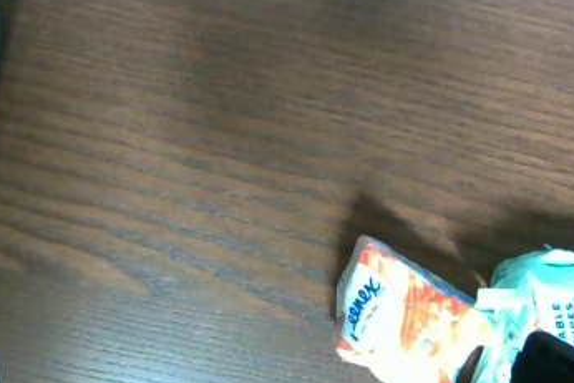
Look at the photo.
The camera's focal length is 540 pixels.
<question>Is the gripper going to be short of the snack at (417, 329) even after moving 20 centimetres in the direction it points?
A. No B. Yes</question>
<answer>A</answer>
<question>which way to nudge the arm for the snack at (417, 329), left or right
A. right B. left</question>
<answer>A</answer>
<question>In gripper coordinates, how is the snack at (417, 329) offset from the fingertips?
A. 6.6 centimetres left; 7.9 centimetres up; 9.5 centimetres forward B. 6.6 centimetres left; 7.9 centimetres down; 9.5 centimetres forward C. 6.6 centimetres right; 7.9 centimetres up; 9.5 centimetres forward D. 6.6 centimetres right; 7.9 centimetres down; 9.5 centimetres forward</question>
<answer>D</answer>
